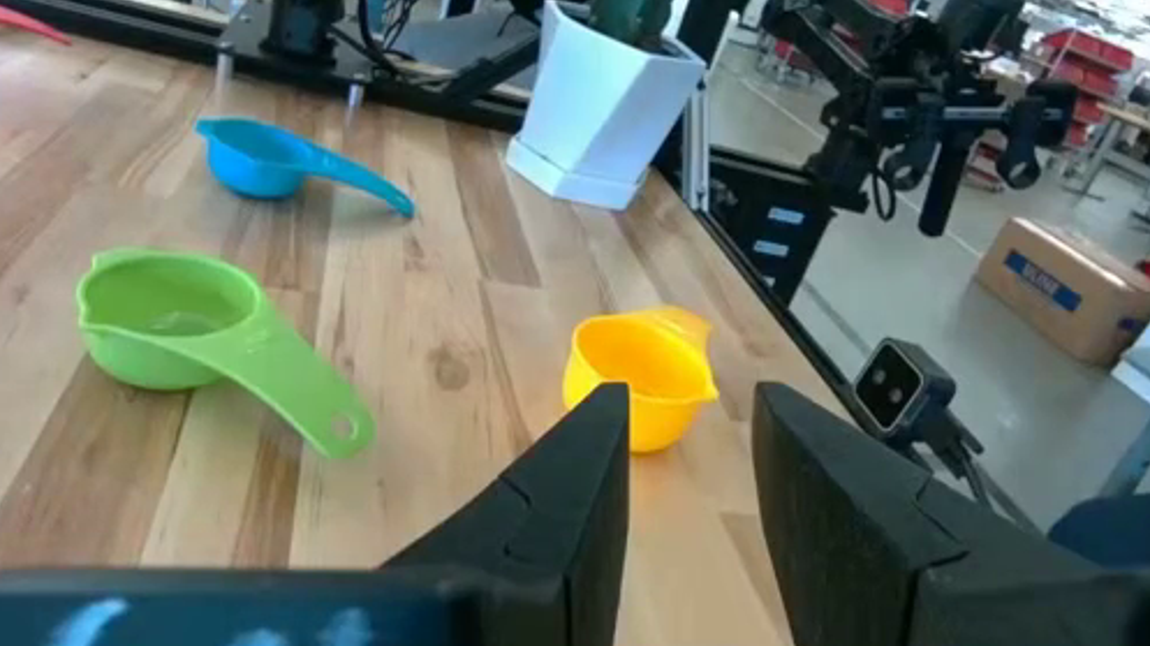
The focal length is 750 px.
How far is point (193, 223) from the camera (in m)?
0.423
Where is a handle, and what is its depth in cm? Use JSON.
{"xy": [260, 353], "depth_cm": 29.9}
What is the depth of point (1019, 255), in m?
3.569
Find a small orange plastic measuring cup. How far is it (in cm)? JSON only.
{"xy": [639, 348], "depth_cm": 39.7}
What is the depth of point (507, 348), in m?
0.418
